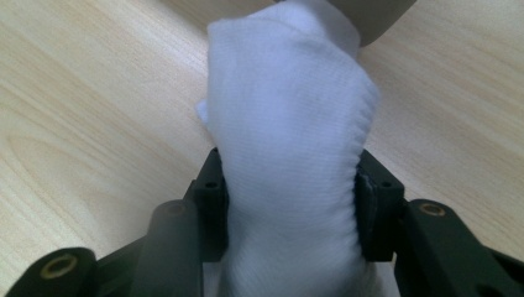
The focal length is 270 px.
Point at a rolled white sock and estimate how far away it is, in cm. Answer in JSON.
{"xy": [291, 124], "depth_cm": 6.9}
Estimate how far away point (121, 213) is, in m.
0.111
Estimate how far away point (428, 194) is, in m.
0.109
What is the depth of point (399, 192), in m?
0.070
